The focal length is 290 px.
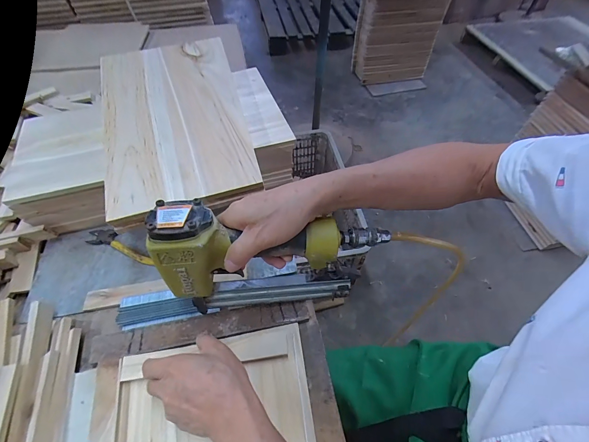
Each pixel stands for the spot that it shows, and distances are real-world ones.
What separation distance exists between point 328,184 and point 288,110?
67.25 inches

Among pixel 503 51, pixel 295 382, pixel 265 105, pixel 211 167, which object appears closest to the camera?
pixel 295 382

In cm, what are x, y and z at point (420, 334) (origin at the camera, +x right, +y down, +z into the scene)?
(44.7, 40.3, 101.9)

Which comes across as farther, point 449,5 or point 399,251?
point 449,5

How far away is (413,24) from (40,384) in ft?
6.860

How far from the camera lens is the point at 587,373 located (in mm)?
182

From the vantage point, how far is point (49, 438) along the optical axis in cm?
30.6

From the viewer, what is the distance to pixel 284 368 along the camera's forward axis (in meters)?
0.353

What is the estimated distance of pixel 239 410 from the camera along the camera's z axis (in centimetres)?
25.6

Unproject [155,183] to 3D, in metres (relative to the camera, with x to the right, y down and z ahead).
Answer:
(-0.184, -0.050, 0.379)

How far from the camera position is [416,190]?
1.035ft

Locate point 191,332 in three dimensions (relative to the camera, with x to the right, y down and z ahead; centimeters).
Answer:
(-13.4, 14.5, 37.2)

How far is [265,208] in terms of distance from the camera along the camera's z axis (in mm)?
277

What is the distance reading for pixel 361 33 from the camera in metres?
1.728

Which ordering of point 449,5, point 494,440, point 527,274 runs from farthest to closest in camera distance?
1. point 449,5
2. point 527,274
3. point 494,440

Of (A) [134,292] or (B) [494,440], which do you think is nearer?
(B) [494,440]

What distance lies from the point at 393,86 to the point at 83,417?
6.930 ft

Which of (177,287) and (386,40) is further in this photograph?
(386,40)

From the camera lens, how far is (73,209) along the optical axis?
1.492 feet

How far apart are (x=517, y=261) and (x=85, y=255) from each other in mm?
1466

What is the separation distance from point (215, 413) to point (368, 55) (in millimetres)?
2054

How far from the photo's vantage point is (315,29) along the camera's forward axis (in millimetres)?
2252

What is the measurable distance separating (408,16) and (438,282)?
143.0 cm
